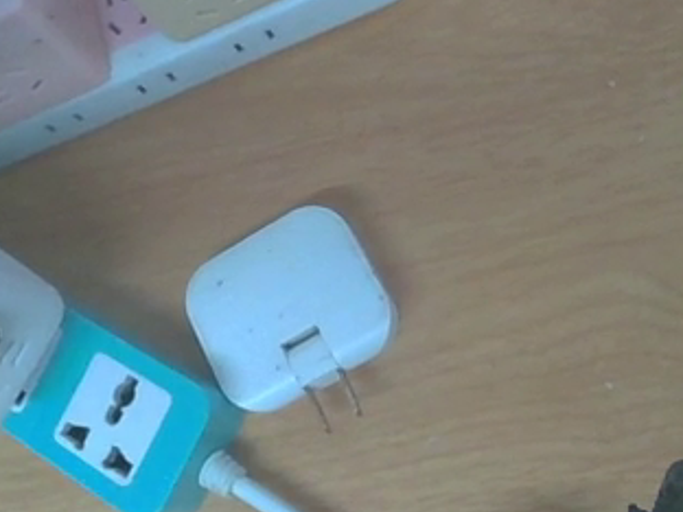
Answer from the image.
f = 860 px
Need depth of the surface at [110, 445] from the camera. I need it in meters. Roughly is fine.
Roughly 0.28 m.
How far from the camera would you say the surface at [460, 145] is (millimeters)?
Roughly 310 mm.
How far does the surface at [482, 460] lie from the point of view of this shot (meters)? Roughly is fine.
Roughly 0.29 m.
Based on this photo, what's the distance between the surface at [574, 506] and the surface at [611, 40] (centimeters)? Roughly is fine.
Roughly 16 cm.
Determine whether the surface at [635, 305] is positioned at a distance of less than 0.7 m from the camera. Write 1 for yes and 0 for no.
1
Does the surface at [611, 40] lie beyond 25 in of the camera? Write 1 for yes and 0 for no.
0
